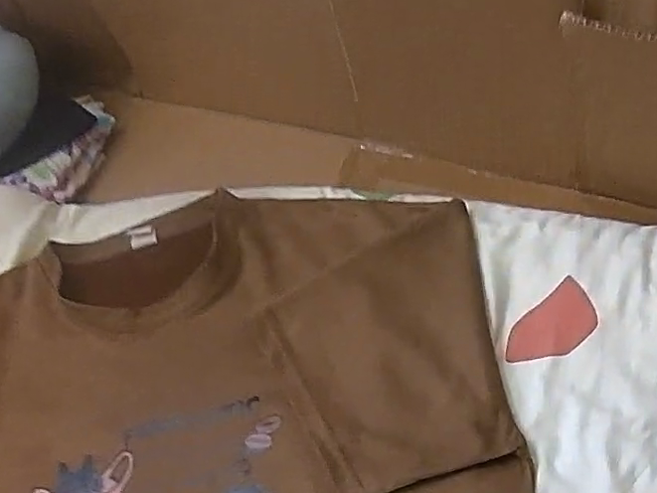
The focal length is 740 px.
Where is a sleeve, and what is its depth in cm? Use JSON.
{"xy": [381, 351], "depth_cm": 55.7}
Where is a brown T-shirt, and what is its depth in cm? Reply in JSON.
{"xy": [281, 373], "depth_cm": 56.4}
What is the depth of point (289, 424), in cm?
54.3
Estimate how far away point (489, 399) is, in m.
0.52
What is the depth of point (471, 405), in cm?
52.1
